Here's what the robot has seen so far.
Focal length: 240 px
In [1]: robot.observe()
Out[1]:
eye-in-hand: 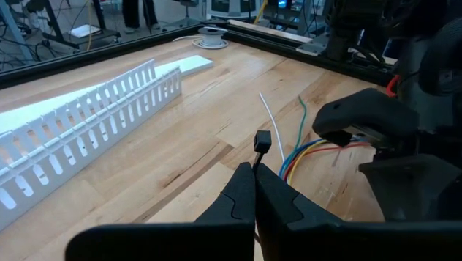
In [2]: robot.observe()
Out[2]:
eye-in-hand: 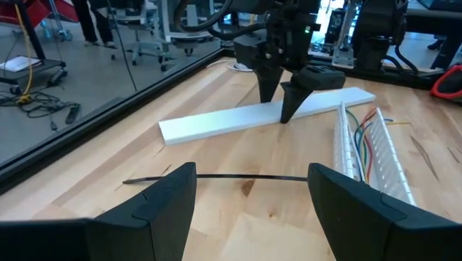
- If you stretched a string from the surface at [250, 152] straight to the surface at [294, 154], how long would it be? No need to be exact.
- approx. 58 millimeters
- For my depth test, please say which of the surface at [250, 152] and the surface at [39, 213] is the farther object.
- the surface at [250, 152]
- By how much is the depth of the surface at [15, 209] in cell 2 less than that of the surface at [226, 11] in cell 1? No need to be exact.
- 1910 millimeters
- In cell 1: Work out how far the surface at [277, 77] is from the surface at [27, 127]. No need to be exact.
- approx. 376 millimeters
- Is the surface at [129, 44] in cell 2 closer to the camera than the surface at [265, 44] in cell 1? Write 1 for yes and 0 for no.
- 0
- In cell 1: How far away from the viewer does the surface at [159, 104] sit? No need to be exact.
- approx. 342 millimeters
